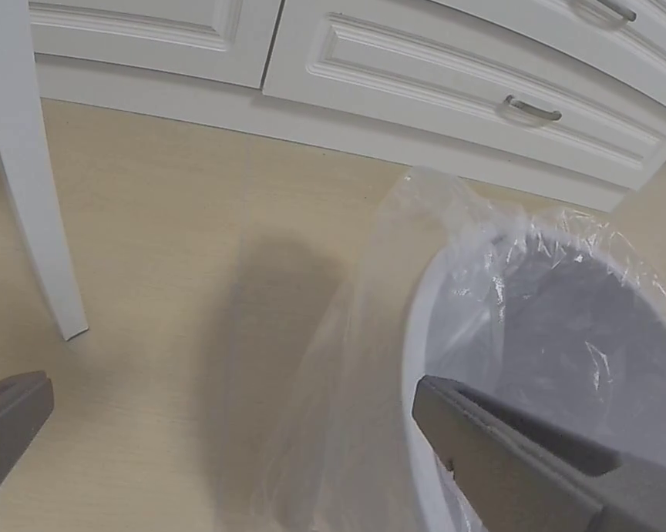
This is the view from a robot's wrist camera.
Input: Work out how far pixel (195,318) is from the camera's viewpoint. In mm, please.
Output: 384 millimetres.
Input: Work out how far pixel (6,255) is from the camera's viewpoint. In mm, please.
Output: 328 millimetres.
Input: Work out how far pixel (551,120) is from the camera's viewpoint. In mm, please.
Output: 574 millimetres.
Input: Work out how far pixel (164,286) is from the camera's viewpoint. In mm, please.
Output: 388 millimetres.
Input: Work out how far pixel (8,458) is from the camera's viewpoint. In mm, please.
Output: 69 millimetres.
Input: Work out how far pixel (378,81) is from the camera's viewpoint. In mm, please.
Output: 504 millimetres.
